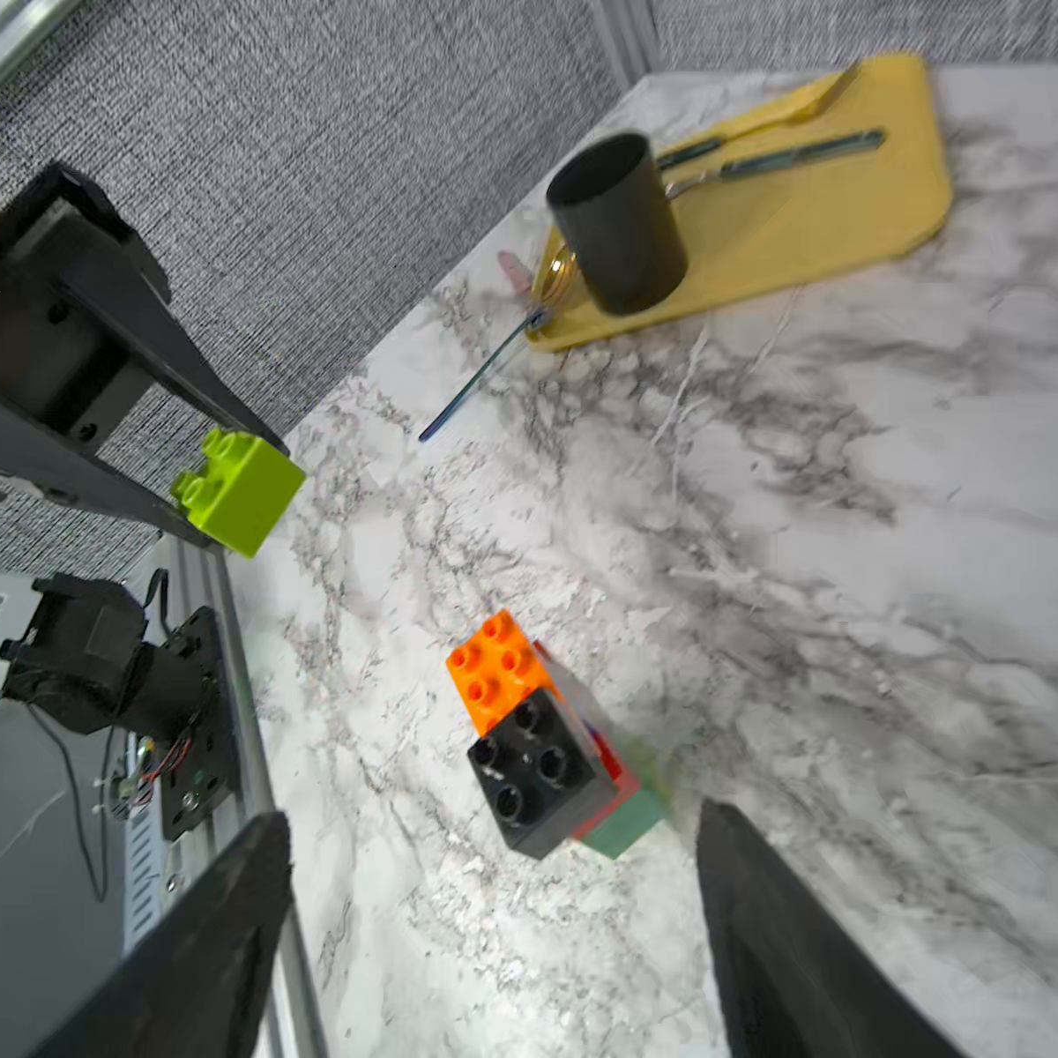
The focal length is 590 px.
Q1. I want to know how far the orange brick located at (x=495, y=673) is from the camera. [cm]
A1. Approx. 22.2 centimeters.

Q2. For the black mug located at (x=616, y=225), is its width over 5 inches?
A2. Nope.

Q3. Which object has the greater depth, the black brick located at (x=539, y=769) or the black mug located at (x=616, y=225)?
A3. The black mug.

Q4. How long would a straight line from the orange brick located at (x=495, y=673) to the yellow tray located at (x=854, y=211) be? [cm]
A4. Approx. 40.6 centimeters.

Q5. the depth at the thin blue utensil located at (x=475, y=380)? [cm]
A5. Approx. 54.4 centimeters.

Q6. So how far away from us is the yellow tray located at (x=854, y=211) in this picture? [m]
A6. Approx. 0.414 meters.

